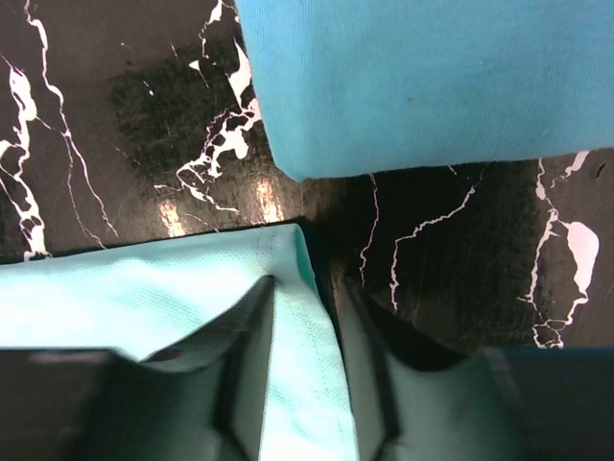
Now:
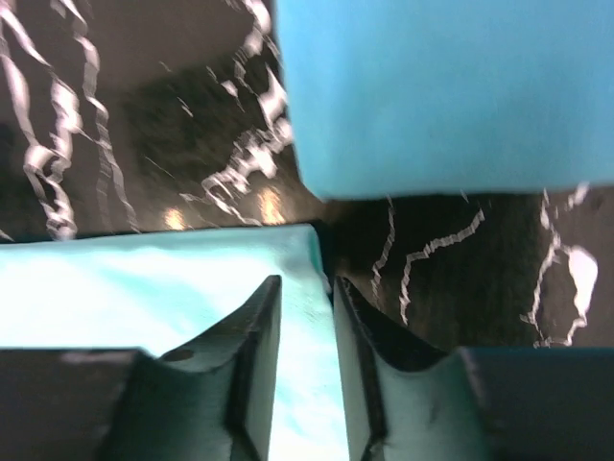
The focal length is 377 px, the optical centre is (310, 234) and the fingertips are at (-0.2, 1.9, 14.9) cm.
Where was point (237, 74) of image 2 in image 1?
[205, 53]
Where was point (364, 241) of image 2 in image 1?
[348, 225]
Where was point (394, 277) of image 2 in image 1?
[382, 261]
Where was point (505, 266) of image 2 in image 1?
[499, 244]
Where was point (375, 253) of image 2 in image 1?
[362, 239]
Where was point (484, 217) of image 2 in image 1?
[474, 190]
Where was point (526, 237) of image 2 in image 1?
[520, 211]
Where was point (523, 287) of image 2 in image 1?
[519, 265]
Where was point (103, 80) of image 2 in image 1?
[56, 62]
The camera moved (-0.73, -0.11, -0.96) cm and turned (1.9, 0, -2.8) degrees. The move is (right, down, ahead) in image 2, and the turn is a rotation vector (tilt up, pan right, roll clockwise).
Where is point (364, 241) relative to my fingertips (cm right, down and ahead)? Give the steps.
Same point in image 1: (348, 225)
Lens distortion: small
Without the rotation = (348, 225) rotated by (-1.9, 0, 2.8) degrees = (348, 239)
Parallax in x = 348 - 364 = -16 px
Pixels from centre = 348 - 310 = 38 px
Depth = (focal length * move right - pixels from centre * move ahead) / parallax = (377 * (-0.73) - 38 * (-0.96)) / (-16) = (-275.21 - (-36.48)) / (-16) = -238.73 / (-16) = 14.9 cm
Right of the camera = (x - centre x) * depth / focal length = (364 - 310) * 14.9 / 377 = 2.1 cm
Down from the camera = (y - centre y) * depth / focal length = (241 - 234) * 14.9 / 377 = 0.3 cm
From the fingertips = (right, down, depth) - fingertips = (2.1, 0.3, 14.9) - (-0.2, 1.9, 14.9) = (2.3, -1.6, 0.0) cm
Between the fingers? maybe
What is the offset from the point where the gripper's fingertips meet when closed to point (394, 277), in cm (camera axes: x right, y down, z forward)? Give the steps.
Same point in image 1: (382, 261)
Lens distortion: small
Without the rotation = (382, 261) rotated by (-1.9, 0, 2.8) degrees = (381, 277)
Parallax in x = 381 - 394 = -13 px
Pixels from centre = 381 - 310 = 71 px
Depth = (focal length * move right - pixels from centre * move ahead) / parallax = (377 * (-0.73) - 71 * (-0.96)) / (-13) = (-275.21 - (-68.16)) / (-13) = -207.05 / (-13) = 15.9 cm
Right of the camera = (x - centre x) * depth / focal length = (394 - 310) * 15.9 / 377 = 3.5 cm
Down from the camera = (y - centre y) * depth / focal length = (277 - 234) * 15.9 / 377 = 1.8 cm
From the fingertips = (right, down, depth) - fingertips = (3.5, 1.8, 15.9) - (-0.2, 1.9, 14.9) = (3.7, -0.1, 1.0) cm
Between the fingers? maybe
